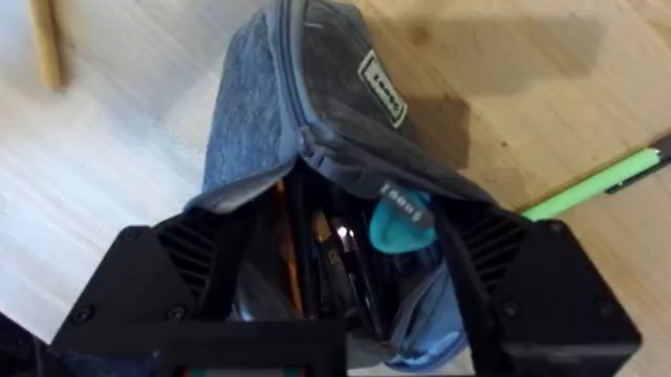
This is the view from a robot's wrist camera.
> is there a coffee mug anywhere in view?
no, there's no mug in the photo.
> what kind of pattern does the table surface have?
pale wood grain with knots
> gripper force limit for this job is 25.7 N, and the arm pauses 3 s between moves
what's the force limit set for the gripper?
25.7 N
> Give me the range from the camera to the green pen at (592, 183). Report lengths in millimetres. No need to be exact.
227mm
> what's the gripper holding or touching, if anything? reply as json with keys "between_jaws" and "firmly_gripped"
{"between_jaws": "open blue-grey zip pouch", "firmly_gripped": "unclear"}
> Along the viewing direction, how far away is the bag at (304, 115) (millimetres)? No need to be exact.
166mm
